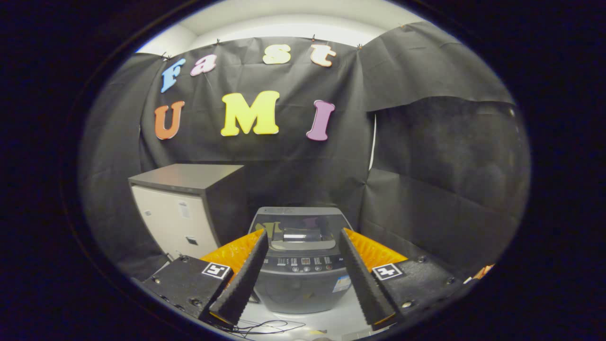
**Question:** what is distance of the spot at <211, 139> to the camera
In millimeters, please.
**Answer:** 768 mm.

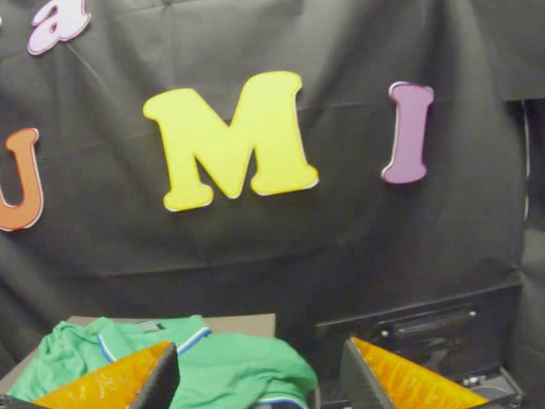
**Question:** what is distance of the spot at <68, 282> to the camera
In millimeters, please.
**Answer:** 809 mm.

